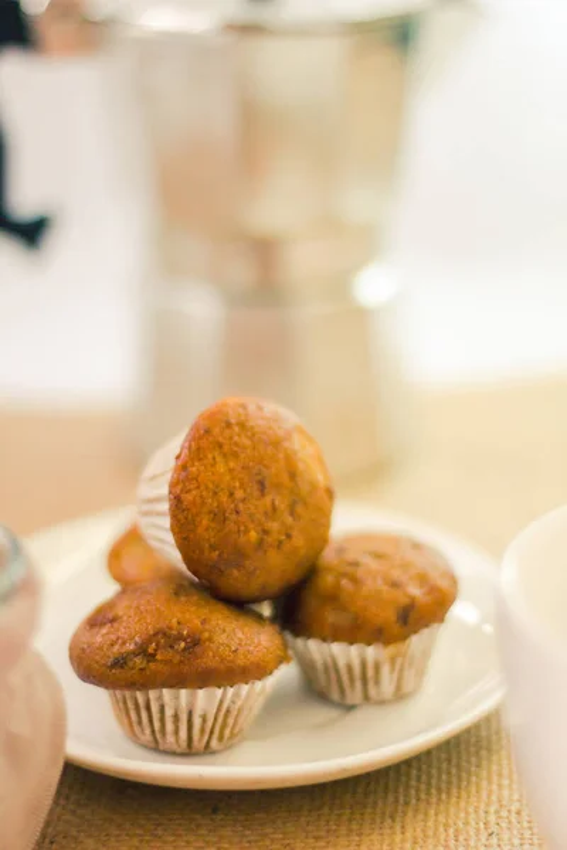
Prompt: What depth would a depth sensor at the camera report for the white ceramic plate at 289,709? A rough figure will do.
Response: 64 centimetres.

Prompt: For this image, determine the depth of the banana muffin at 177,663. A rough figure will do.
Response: 58 centimetres.

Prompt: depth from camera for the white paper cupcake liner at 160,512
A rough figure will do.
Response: 62 centimetres.

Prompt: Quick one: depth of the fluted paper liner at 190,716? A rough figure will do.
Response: 59 centimetres.

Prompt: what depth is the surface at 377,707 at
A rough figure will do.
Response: 63 centimetres.

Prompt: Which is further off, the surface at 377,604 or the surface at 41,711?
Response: The surface at 377,604.

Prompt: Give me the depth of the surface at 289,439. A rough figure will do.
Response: 61 centimetres.

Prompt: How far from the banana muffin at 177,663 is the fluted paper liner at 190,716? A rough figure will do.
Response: 2 centimetres.

